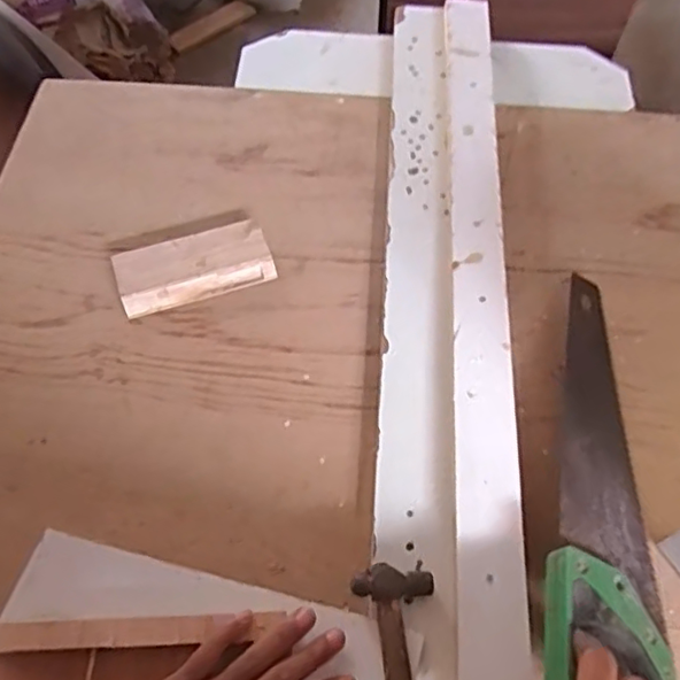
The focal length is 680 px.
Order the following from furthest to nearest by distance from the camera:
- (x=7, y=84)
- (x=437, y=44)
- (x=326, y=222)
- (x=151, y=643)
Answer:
1. (x=7, y=84)
2. (x=437, y=44)
3. (x=326, y=222)
4. (x=151, y=643)

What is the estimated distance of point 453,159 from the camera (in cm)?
76.0

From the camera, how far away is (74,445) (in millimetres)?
612

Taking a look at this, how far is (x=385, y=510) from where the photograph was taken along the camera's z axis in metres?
0.582

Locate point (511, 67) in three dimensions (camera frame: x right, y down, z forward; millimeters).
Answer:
(219, -349, 872)

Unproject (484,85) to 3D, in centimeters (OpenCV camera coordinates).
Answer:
(16.8, -29.6, 79.4)

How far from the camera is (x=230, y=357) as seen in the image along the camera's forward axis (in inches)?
26.16

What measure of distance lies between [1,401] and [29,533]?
13.1 cm

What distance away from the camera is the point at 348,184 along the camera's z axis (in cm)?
76.7

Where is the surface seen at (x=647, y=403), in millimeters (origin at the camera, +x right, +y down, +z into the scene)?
(291, 60, 646)

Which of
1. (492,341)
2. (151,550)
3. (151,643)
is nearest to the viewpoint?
(151,643)

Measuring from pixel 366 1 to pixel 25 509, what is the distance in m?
1.863

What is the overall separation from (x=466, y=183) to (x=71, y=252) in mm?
425

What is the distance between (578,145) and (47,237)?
1.992 feet

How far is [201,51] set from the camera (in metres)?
1.933

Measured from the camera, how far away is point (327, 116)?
824 mm

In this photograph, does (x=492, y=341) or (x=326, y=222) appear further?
(x=326, y=222)

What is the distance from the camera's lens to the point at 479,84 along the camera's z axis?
0.794 m

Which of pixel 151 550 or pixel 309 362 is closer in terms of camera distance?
pixel 151 550

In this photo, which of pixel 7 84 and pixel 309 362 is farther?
pixel 7 84

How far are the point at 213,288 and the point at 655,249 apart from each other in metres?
0.472

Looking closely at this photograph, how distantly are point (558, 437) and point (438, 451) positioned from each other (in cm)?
11.9

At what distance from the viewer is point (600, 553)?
53.9 centimetres
